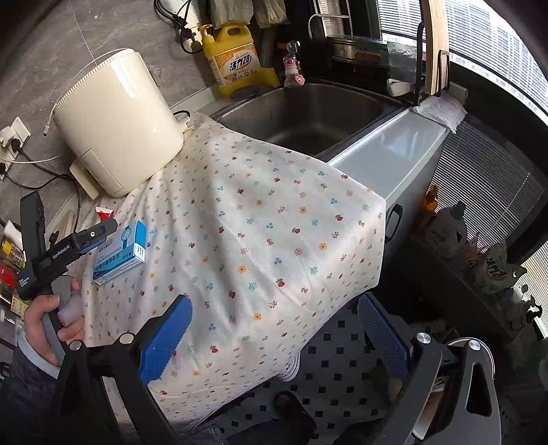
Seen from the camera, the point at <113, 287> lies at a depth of 23.0cm.
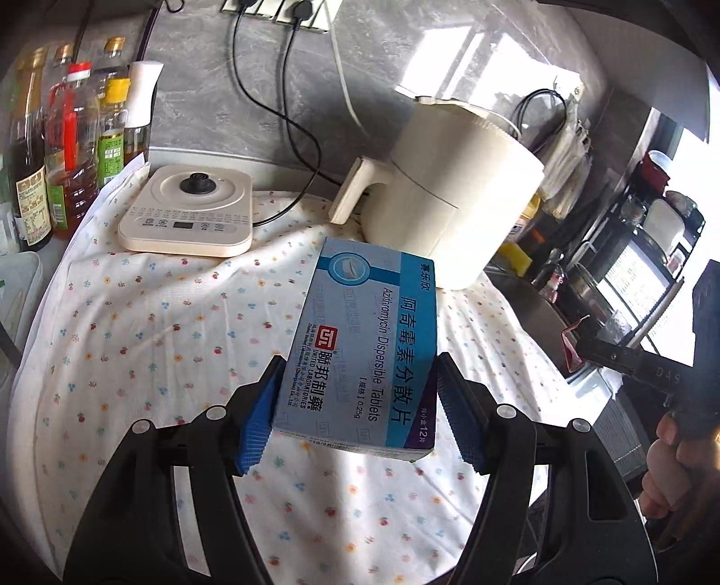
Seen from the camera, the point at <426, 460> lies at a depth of 20.4cm.
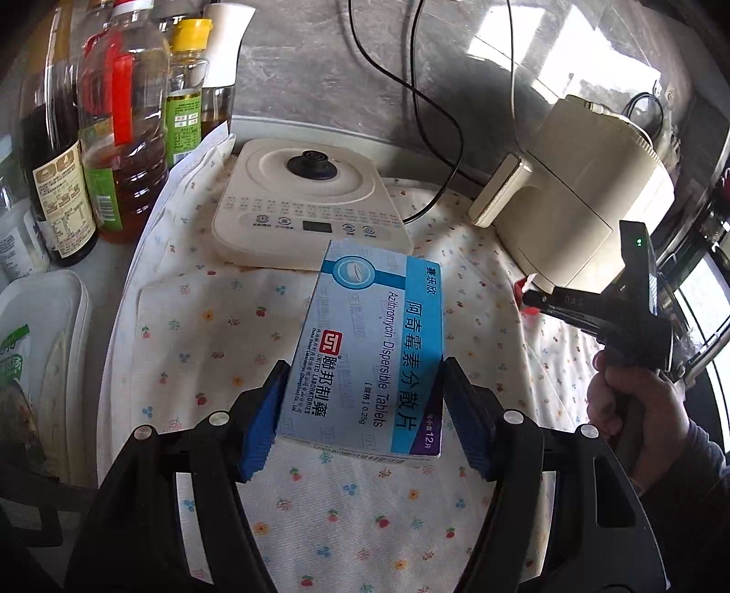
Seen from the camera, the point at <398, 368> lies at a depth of 11.0cm.
